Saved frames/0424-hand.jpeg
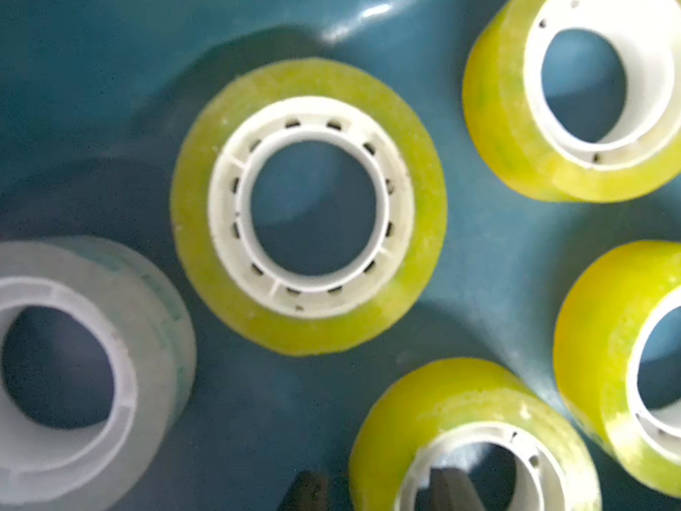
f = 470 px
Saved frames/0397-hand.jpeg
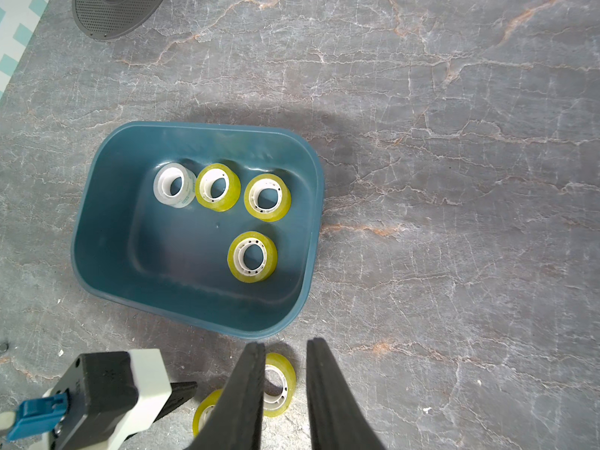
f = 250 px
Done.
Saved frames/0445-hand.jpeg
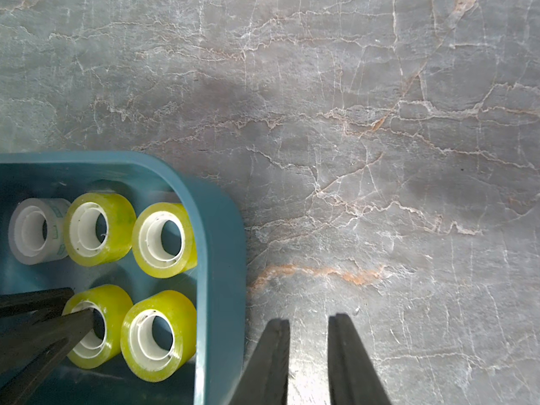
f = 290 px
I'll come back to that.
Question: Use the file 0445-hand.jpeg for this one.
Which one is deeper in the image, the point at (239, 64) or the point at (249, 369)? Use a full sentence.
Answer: Of the point at (249, 369) and the point at (239, 64), the camera is farther from the point at (239, 64).

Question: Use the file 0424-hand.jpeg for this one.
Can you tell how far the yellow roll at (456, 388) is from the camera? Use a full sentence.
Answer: The distance from the camera to the yellow roll at (456, 388) comes out to 0.093 metres.

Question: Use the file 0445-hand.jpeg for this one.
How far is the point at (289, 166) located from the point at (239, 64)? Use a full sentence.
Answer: The point at (239, 64) lies at a distance from the point at (289, 166) of about 0.078 metres.

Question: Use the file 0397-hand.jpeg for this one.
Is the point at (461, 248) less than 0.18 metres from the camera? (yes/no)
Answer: no

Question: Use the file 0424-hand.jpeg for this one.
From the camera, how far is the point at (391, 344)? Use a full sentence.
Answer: The depth of the point at (391, 344) is 0.103 metres.

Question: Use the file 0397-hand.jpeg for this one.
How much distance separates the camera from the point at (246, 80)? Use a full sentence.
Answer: Judging by eye, the point at (246, 80) is 0.308 metres from the camera.

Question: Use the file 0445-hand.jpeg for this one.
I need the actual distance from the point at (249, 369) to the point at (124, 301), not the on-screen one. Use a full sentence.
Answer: The 3D distance between the point at (249, 369) and the point at (124, 301) comes to 0.187 metres.

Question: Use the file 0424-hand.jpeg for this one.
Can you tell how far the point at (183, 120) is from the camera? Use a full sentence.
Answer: From where the picture was taken, the point at (183, 120) is about 0.095 metres away.

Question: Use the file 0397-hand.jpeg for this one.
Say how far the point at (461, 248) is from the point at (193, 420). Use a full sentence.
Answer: The point at (193, 420) lies at a distance from the point at (461, 248) of about 0.309 metres.

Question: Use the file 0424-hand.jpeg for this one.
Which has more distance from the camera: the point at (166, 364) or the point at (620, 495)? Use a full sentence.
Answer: From the camera's viewpoint, the farther of the point at (620, 495) and the point at (166, 364) is the point at (620, 495).

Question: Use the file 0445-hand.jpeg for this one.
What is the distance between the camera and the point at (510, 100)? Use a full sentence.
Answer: The z-distance from the camera to the point at (510, 100) is 0.138 metres.

